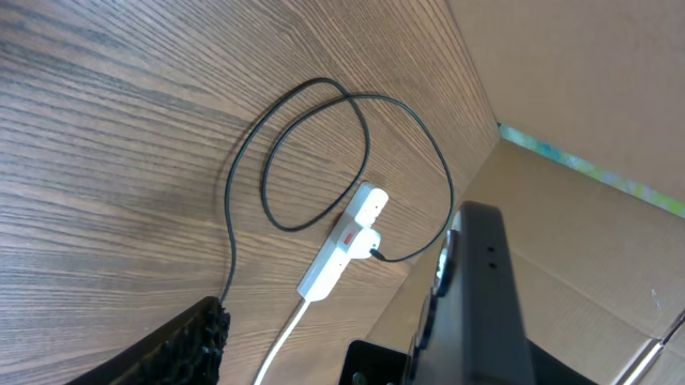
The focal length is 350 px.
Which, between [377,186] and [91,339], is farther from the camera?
[377,186]

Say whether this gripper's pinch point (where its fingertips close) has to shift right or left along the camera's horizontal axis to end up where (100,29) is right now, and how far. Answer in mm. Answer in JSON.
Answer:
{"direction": "left", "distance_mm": 160}

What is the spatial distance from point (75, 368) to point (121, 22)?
33.4 centimetres

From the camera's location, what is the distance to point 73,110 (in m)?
0.239

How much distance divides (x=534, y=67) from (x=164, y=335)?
556 millimetres

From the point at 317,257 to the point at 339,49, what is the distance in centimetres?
30.8

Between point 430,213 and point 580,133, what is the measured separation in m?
0.321

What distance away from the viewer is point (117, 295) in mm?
336

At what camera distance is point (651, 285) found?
626 mm

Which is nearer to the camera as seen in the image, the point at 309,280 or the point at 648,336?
the point at 309,280

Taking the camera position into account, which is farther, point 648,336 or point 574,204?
point 574,204

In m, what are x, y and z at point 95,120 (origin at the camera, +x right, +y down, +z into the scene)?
(-0.181, -0.053, 0.252)

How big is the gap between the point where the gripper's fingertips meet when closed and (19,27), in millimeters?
254

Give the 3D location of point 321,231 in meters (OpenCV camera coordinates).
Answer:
(-0.033, 0.057, 0.520)

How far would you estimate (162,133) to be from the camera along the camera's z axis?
0.949ft

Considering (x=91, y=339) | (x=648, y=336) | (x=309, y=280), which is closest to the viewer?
(x=91, y=339)

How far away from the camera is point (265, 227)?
433mm

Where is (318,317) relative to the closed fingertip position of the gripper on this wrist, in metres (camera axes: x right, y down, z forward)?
(-0.046, 0.200, 0.560)

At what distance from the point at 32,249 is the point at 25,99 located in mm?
119

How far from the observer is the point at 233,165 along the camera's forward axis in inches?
13.32

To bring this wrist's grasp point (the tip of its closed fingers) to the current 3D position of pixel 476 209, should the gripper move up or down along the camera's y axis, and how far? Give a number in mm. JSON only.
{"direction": "up", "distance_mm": 30}

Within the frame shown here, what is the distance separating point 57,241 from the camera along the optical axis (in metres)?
0.274

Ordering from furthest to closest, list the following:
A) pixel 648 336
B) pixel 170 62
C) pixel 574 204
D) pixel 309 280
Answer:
1. pixel 574 204
2. pixel 648 336
3. pixel 309 280
4. pixel 170 62

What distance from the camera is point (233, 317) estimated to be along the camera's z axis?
0.480 meters

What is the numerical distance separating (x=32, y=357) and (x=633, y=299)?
2.875 feet

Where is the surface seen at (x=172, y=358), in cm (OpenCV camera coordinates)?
(-3.4, 3.3, 6.9)

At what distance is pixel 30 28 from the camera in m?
0.206
